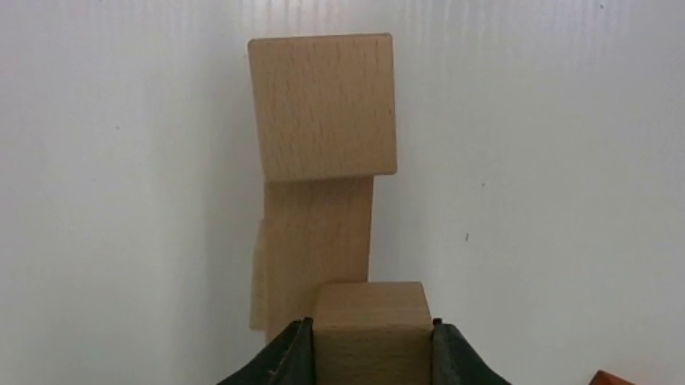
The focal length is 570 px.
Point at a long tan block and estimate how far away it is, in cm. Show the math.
Location: (318, 222)
Endpoints: (266, 259), (368, 257)
Size in pixels = √((368 − 266)² + (259 − 257)²) = 102 px
Real size ≈ 2.9 cm
Distance from the camera = focal length × real size ÷ size in pixels = 570 × 2.9 ÷ 102 = 16.2 cm
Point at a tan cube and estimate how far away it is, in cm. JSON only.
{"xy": [373, 327], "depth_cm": 13.7}
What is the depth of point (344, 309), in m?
0.15
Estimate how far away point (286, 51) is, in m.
0.12
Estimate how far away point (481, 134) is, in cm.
20.2
